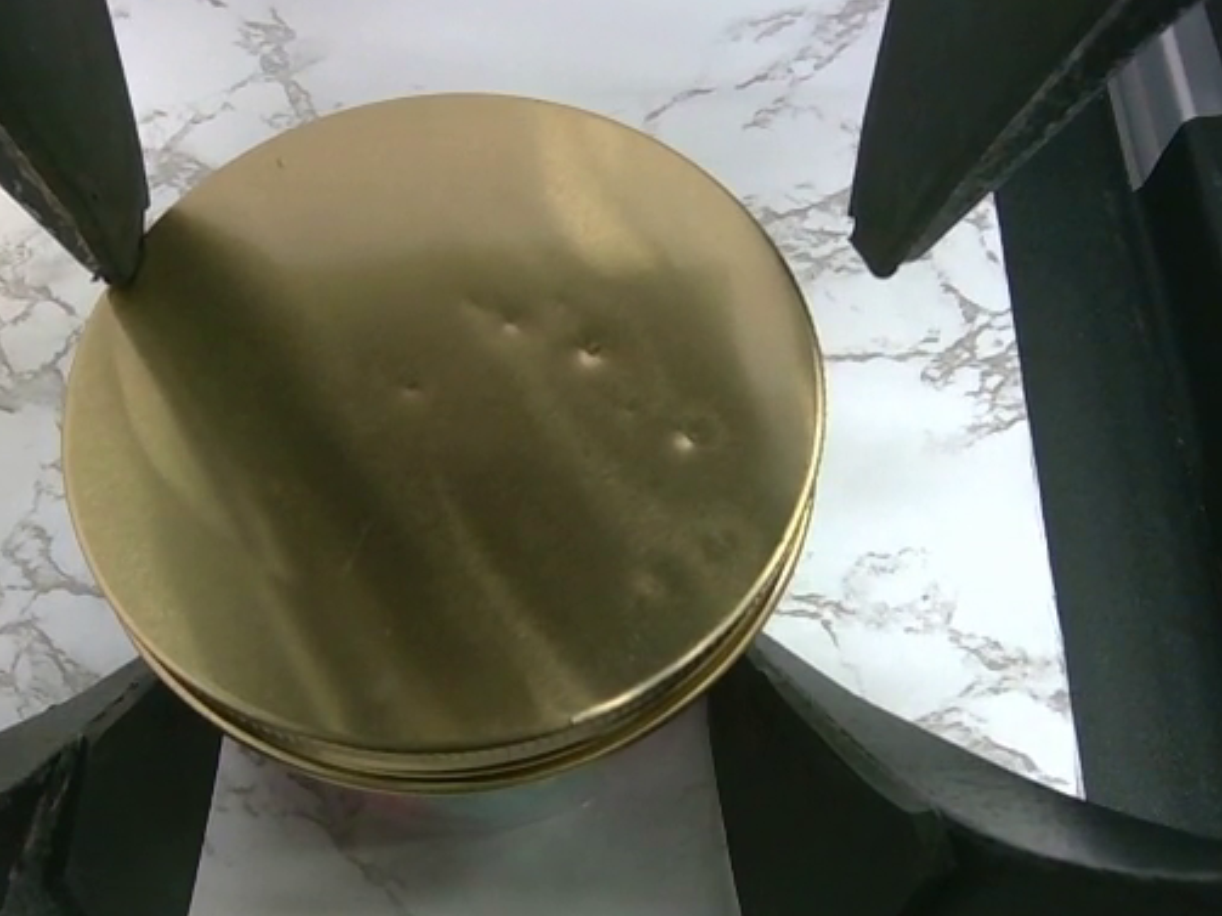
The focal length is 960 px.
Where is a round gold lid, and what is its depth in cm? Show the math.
Pixel: (445, 406)
Endpoints: (66, 423), (819, 423)
Size in pixels = 819 - 66 = 753 px
Physical size ~ 7.9 cm
Depth = focal length * physical size / size in pixels = 960 * 7.9 / 753 = 10.1 cm
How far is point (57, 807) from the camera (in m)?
0.084
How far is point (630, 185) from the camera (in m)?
0.110
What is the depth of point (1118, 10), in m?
0.072
